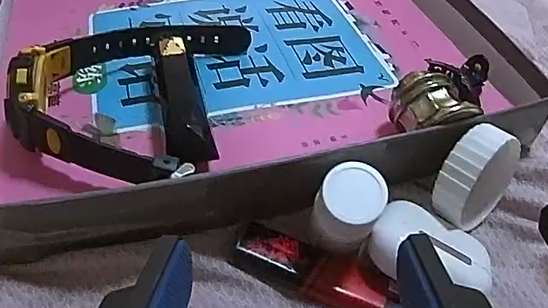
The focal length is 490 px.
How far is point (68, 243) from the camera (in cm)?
17.5
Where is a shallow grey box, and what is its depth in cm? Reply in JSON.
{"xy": [114, 208], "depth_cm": 16.9}
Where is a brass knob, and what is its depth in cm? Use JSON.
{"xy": [434, 101], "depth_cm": 21.6}
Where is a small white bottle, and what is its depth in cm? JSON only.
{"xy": [347, 200], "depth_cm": 17.6}
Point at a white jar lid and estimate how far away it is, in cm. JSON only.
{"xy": [478, 172], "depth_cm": 19.6}
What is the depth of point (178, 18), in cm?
29.7
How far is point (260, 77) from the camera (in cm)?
26.4
